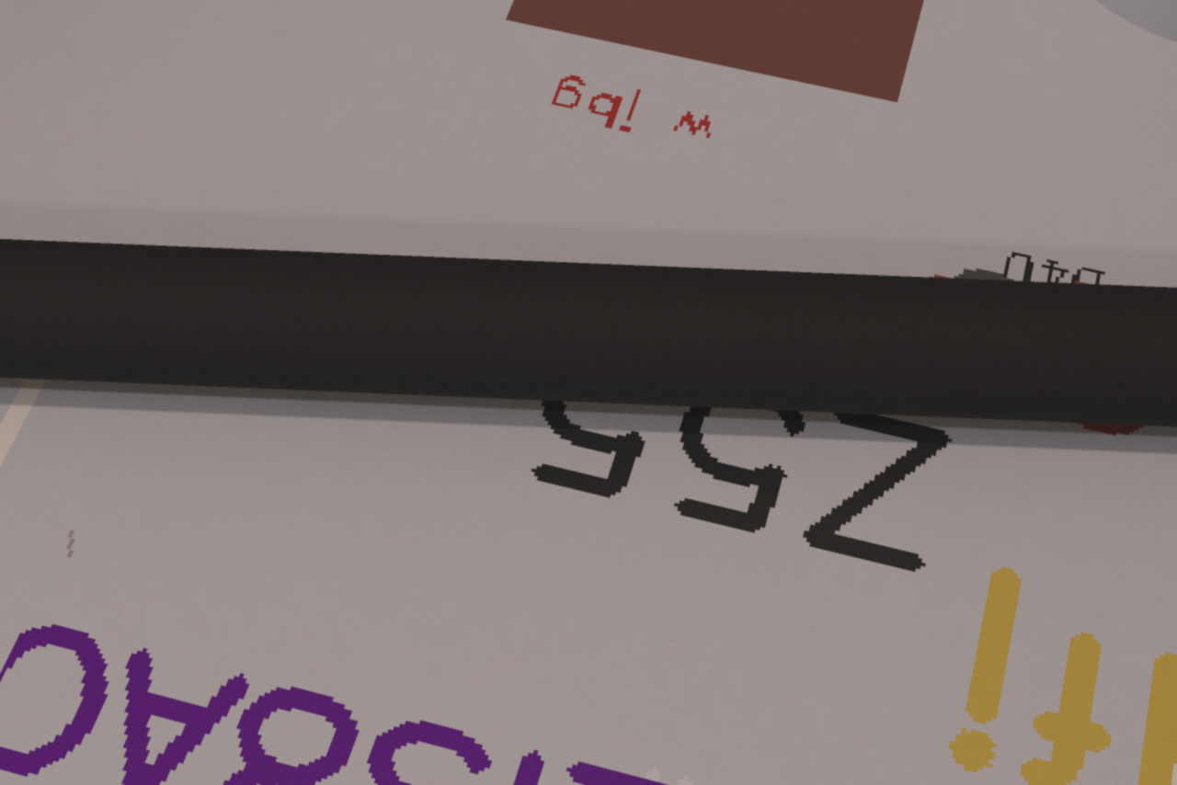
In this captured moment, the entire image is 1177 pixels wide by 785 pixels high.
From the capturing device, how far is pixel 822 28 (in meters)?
0.432

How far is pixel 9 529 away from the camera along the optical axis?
359 mm

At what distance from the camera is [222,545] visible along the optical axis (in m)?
0.358

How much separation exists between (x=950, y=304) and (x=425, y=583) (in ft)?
0.333

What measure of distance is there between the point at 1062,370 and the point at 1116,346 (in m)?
0.010

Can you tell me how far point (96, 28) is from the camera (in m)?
0.428

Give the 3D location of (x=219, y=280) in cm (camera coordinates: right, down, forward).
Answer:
(-6.3, -1.9, 35.9)

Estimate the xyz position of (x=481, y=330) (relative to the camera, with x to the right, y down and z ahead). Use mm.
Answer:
(-18, -11, 357)

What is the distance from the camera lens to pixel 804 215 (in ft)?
1.321

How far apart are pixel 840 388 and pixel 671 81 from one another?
0.303ft

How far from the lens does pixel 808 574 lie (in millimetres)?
357

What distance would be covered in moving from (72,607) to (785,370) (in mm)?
127

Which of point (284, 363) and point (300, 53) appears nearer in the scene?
point (284, 363)

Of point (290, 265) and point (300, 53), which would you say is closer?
point (290, 265)

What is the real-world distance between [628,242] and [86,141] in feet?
0.357

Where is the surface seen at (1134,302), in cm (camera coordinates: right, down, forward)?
(9.4, -1.5, 35.9)

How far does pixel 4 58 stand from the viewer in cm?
42.3

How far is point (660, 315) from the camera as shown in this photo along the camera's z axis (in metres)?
0.357

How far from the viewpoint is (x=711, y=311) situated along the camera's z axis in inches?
14.06

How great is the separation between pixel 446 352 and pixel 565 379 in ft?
0.069
